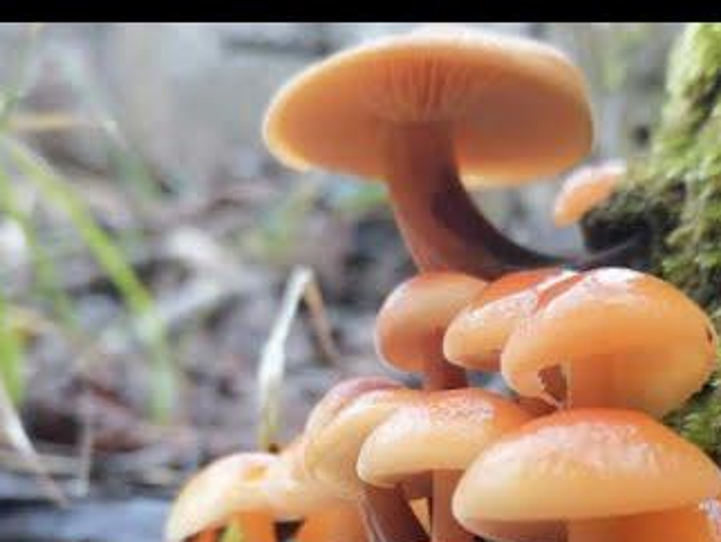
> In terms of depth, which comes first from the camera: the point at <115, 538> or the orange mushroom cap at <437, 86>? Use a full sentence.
The point at <115, 538> and the orange mushroom cap at <437, 86> differ in depth, and the closer of them is the orange mushroom cap at <437, 86>.
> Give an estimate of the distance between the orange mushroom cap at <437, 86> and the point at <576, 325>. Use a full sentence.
A straight line from the orange mushroom cap at <437, 86> to the point at <576, 325> would be 7.2 cm long.
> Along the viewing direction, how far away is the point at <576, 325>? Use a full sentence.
The range from the camera to the point at <576, 325> is 14.7 cm.
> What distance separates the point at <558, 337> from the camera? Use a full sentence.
Seen from the camera, the point at <558, 337> lies at a depth of 14.7 cm.
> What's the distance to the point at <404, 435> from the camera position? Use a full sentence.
In camera coordinates, the point at <404, 435> has a depth of 15.3 cm.
